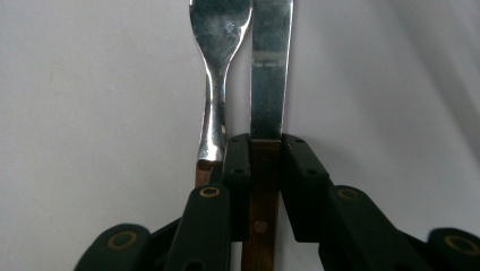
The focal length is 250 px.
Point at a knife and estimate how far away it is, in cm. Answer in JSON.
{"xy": [267, 57], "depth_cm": 8.0}
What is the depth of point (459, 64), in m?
0.093
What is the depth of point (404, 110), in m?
0.098
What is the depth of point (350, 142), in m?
0.102
